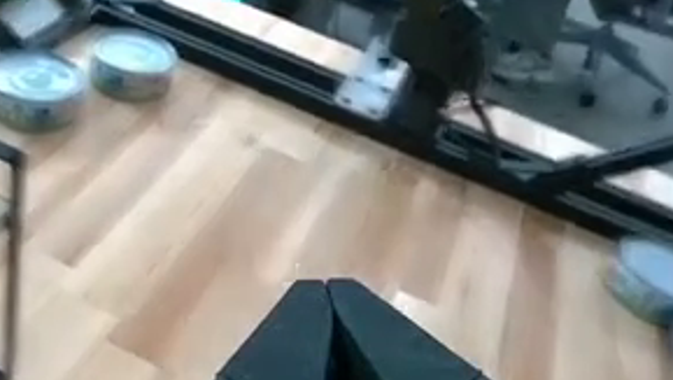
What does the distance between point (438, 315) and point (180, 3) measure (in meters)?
0.500

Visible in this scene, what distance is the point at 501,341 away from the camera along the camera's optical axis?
2.016 ft

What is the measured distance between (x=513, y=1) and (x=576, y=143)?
0.922 m

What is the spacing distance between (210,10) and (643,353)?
588 millimetres

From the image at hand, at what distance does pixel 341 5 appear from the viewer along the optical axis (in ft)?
8.974

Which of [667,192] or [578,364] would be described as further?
[667,192]

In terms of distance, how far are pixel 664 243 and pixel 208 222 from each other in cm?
44.6

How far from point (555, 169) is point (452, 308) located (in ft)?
0.749

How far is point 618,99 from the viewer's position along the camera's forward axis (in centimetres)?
322.8

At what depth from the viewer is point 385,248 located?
0.665m

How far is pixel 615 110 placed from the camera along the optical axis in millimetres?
3116

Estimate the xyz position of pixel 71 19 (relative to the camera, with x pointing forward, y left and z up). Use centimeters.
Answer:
(77.7, 28.3, 18.1)

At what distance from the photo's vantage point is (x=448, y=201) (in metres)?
0.750

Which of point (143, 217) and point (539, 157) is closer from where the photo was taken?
point (143, 217)

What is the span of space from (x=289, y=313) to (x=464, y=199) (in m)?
0.683

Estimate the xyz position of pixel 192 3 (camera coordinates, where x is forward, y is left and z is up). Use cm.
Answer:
(89.7, 17.5, 22.5)

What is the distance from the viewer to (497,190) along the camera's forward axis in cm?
78.9

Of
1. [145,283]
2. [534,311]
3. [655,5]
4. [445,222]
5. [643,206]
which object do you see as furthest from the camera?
[655,5]

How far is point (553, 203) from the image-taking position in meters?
0.782

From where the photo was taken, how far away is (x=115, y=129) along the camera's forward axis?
680mm

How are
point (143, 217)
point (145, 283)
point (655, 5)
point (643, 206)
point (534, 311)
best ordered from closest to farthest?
1. point (145, 283)
2. point (143, 217)
3. point (534, 311)
4. point (643, 206)
5. point (655, 5)

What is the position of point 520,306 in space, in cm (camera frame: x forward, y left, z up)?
(65.6, -15.4, -9.8)
